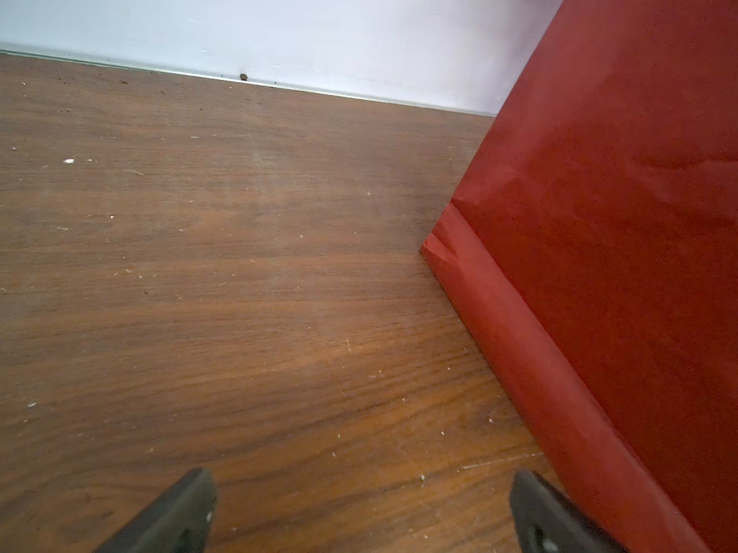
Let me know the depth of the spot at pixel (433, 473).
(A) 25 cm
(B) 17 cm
(B) 17 cm
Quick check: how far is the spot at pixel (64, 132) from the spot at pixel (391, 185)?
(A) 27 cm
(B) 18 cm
(A) 27 cm
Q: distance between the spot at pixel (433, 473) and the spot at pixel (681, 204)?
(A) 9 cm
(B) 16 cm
(B) 16 cm
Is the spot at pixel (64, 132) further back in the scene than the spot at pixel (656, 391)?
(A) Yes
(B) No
(A) Yes
